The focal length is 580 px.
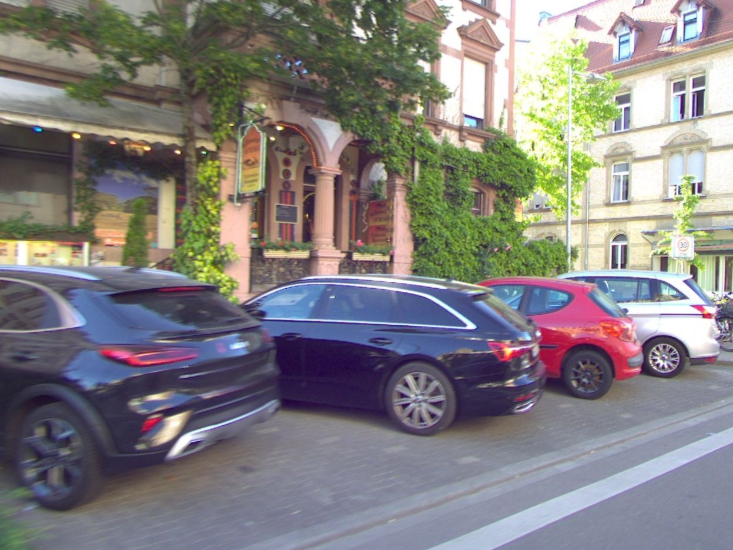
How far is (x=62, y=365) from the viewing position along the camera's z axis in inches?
151

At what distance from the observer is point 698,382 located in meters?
8.24

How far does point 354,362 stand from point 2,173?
811 cm

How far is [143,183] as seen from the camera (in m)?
11.6

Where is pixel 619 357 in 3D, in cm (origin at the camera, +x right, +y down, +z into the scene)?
(316, 98, 706)

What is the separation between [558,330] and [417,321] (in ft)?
8.51

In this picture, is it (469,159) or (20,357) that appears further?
(469,159)

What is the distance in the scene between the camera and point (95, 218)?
11.1 m

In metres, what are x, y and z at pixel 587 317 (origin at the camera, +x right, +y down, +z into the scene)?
(2.83, 0.52, 7.29)

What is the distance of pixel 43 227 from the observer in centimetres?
1051

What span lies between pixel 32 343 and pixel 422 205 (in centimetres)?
968

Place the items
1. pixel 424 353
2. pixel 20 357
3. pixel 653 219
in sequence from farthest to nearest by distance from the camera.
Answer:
pixel 653 219
pixel 424 353
pixel 20 357

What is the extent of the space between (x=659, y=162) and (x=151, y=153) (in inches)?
1026

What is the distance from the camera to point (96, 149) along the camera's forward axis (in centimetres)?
1102

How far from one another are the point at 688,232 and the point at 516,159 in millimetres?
9720

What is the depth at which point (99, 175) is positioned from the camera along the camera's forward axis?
11.2 meters

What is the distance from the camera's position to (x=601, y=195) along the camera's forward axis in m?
31.6

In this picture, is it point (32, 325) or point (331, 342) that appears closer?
point (32, 325)

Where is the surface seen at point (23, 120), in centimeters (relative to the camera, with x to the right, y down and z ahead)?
(-486, -211, 870)

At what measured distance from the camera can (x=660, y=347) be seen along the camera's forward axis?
8.92m

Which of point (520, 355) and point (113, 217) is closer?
point (520, 355)

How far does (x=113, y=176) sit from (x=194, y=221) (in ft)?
8.04

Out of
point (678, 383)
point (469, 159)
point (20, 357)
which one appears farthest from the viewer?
point (469, 159)
